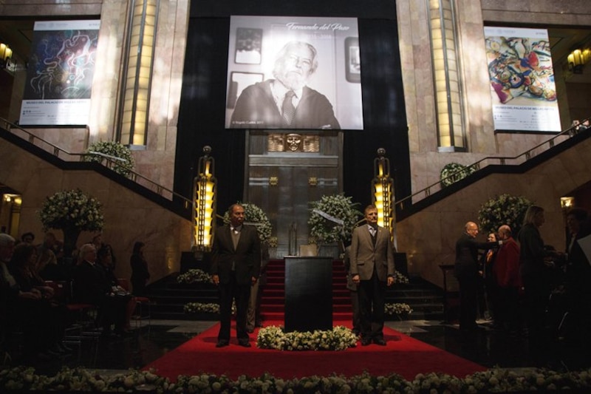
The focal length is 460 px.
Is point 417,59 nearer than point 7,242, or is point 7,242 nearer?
point 7,242

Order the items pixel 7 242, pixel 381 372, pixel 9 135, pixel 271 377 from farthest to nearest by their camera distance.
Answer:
pixel 9 135 > pixel 7 242 > pixel 381 372 > pixel 271 377

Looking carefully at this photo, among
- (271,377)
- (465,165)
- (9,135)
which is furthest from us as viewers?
(465,165)

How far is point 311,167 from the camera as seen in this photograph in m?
16.5

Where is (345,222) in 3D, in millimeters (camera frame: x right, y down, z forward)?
(1310, 660, 12180)

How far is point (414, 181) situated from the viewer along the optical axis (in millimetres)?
15555

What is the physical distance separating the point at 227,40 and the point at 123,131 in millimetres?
4976

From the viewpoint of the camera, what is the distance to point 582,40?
1892cm

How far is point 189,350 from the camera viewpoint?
495 cm

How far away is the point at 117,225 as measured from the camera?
1123cm

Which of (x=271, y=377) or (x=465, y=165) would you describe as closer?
(x=271, y=377)

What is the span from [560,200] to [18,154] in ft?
43.5

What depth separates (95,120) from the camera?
15867mm

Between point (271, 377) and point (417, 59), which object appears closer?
point (271, 377)

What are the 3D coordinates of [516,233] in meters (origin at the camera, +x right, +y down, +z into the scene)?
(4.55, 0.75, 9.55)

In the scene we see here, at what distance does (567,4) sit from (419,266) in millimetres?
13013

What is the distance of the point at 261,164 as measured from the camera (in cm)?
1647

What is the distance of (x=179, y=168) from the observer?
15.5 m

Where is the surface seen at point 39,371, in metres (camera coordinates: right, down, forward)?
(-2.09, 1.43, 3.79)

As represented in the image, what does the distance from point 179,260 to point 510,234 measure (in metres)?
7.93

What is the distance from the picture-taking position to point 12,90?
19.3m

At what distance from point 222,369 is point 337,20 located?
49.3ft

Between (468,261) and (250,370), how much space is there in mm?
3961
